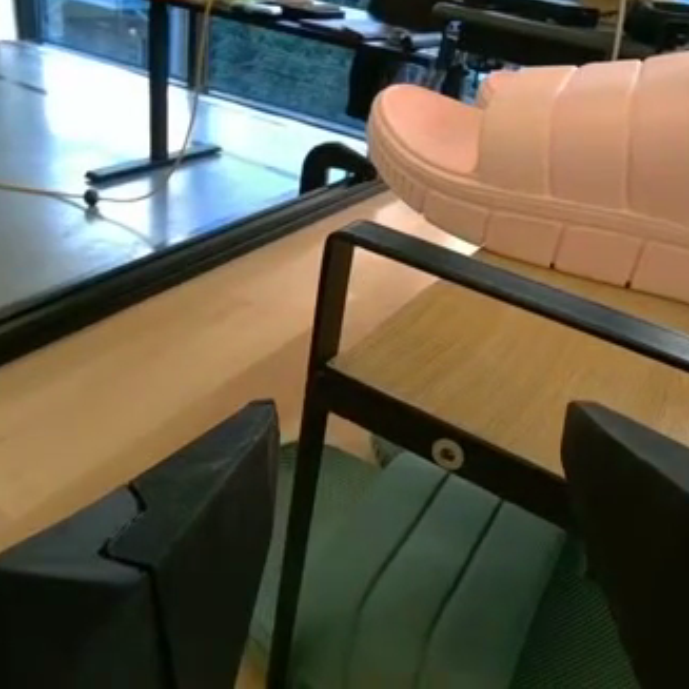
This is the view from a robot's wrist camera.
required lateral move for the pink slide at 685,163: right
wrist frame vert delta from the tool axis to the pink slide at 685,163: up 3.0 cm
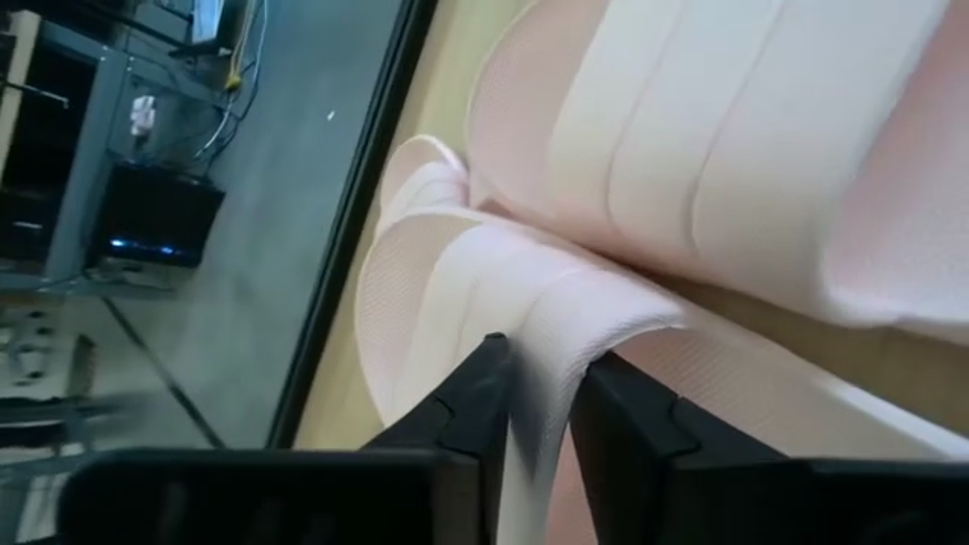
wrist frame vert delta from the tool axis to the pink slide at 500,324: up 0.5 cm
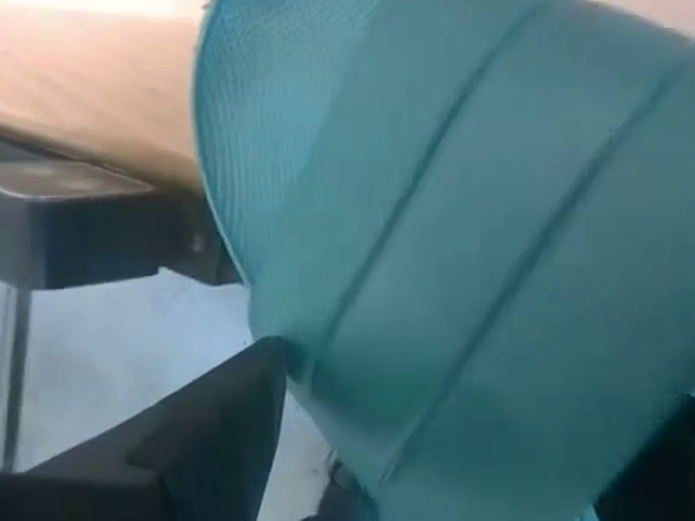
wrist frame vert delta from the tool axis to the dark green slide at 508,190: up 3.9 cm
